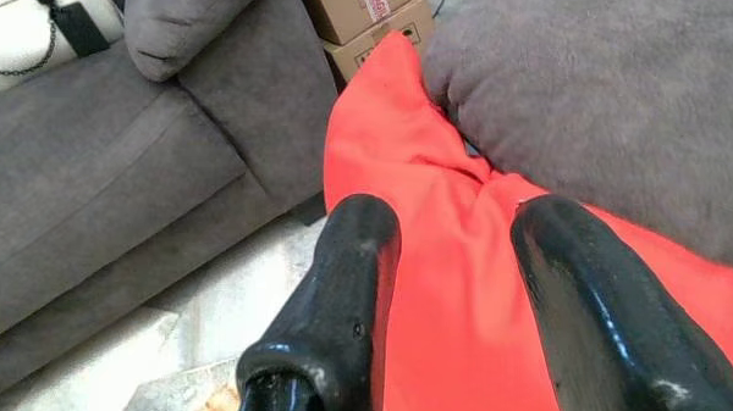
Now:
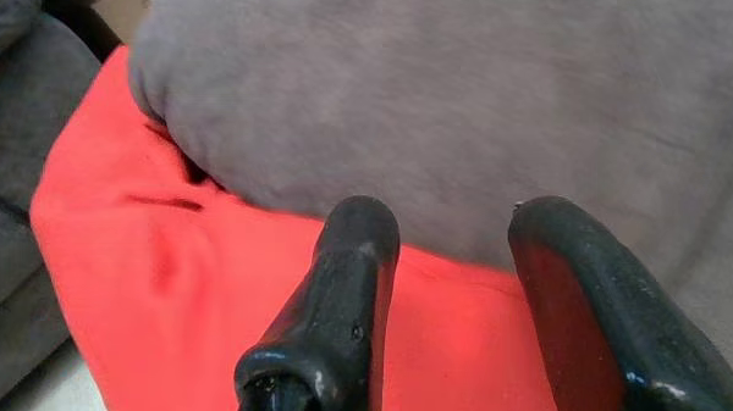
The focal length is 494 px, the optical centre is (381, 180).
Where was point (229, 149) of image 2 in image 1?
[525, 143]
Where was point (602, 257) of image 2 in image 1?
on the gripper
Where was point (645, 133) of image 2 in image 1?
out of view
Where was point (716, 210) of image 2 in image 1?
out of view
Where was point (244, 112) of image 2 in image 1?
[549, 120]
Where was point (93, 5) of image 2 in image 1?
out of view
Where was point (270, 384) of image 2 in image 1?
on the gripper
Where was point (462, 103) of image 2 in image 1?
out of view
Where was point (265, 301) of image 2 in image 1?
hidden
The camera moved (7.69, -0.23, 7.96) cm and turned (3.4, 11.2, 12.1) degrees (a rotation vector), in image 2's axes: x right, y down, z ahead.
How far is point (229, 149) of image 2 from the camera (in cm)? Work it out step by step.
Same point in image 1: (525, 143)
Lens distortion: small
Corrected for the turn = (525, 143) rotated by (-3.4, -11.2, -12.1) degrees = (418, 155)
Parallax in x = 418 − 229 = 189 px
Pixels from centre = 418 − 381 = 37 px
Depth = (focal length × move right − pixels from centre × move ahead) ÷ parallax = (494 × 7.69 − 37 × 7.96) ÷ 189 = (3798.86 − 294.52) ÷ 189 = 3504.34 ÷ 189 = 18.5 cm
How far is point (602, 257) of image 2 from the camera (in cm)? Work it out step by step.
Same point in image 1: it moves with the camera, so can't triangulate
Depth by eye ≈ 7.2 cm
